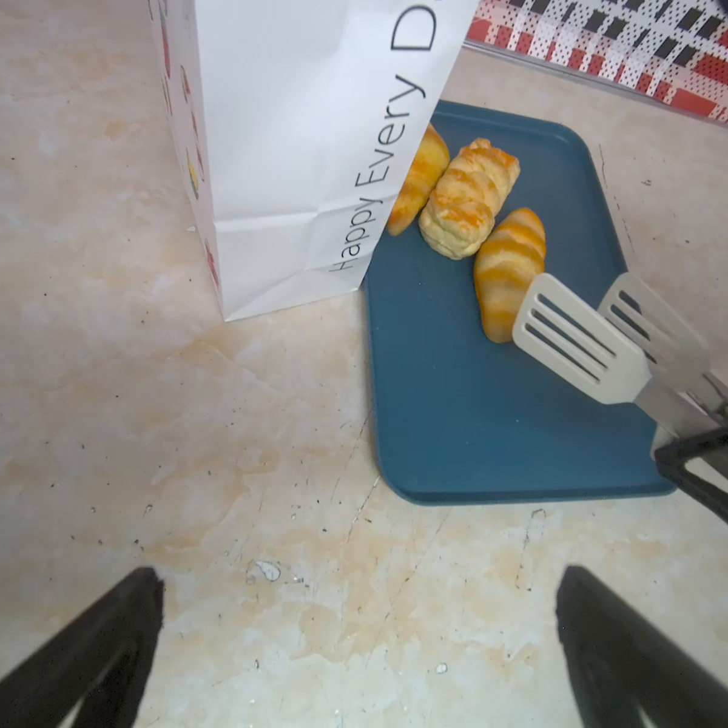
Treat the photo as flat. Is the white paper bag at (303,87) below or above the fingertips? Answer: Above
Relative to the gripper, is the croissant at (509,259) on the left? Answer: Nope
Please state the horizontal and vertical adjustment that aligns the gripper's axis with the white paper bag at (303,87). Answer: Left: 0.8 inches, up: 4.1 inches
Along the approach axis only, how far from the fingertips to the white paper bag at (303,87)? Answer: ~5.2 inches
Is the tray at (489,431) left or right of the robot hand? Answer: Right
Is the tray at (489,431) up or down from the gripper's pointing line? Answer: Down
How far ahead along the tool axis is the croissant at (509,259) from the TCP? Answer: ~10.8 inches
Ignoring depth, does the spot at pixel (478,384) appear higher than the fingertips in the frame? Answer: Yep
